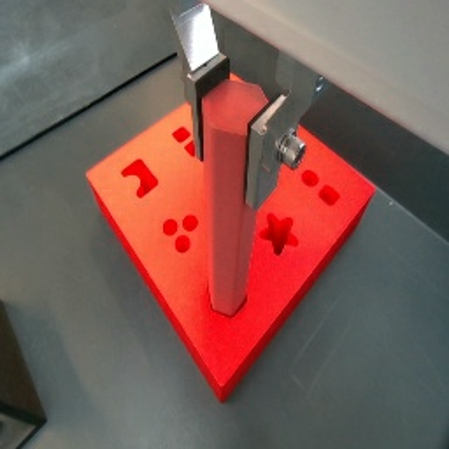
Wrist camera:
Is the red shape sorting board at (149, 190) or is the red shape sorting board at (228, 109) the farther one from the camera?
the red shape sorting board at (149, 190)

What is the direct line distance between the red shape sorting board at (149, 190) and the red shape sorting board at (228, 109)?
about 22.0 cm

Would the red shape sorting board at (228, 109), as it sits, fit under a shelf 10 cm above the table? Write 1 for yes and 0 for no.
0

